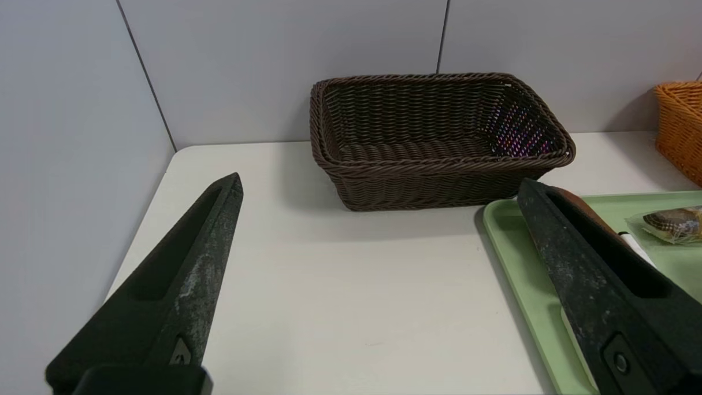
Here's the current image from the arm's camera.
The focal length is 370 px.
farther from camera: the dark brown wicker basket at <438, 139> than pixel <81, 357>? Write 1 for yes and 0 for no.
1
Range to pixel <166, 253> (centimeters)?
Close to 8.3 centimeters.
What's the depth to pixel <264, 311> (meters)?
0.378 meters, roughly.
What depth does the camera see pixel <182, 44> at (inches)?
Approximately 19.1 inches.
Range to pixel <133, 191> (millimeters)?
Pixel <133, 191> sits about 464 millimeters away.
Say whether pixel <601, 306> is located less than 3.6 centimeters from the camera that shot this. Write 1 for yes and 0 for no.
0
